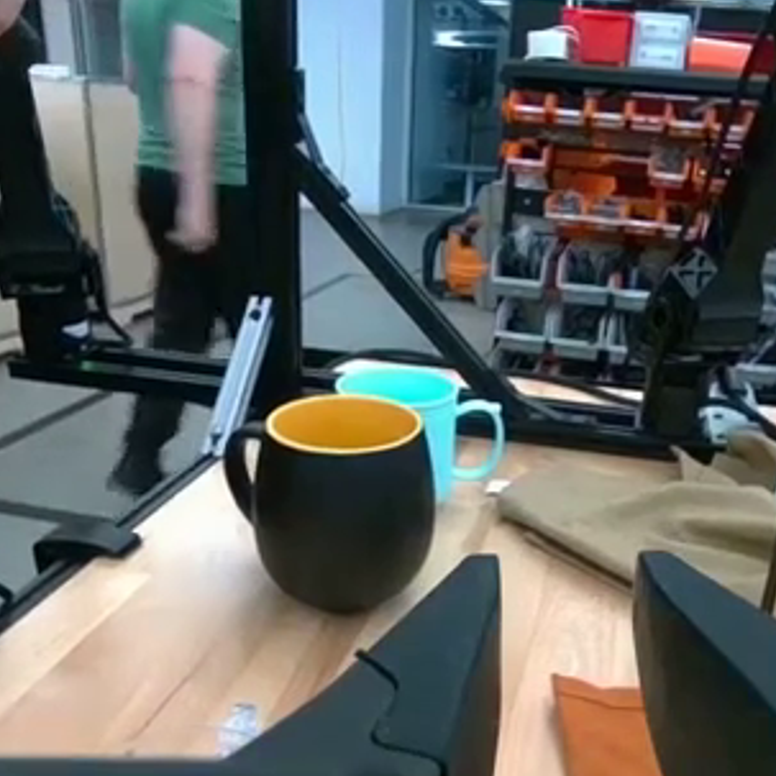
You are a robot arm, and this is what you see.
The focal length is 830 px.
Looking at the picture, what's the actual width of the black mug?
10 cm wide.
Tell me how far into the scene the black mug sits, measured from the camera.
It's 43 cm away.
